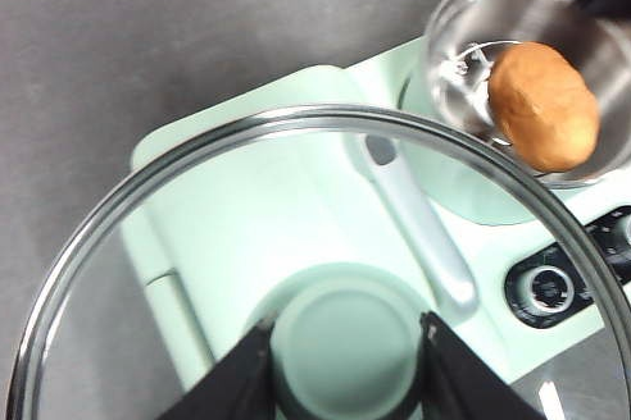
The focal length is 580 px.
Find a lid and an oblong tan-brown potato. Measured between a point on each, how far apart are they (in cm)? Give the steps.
Lid: at (291, 214), depth ~ 37.8 cm
Oblong tan-brown potato: at (541, 104), depth ~ 36.7 cm
Difference across the image ~ 17.3 cm
Depth difference = 37.8 - 36.7 = 1.1 cm
Straight-line distance = sqrt(difference across the image**2 + depth difference**2) = sqrt(17.3**2 + 1.1**2) = 17.3 cm
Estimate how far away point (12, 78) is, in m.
0.480
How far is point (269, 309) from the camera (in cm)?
11.6
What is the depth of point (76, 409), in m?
0.410
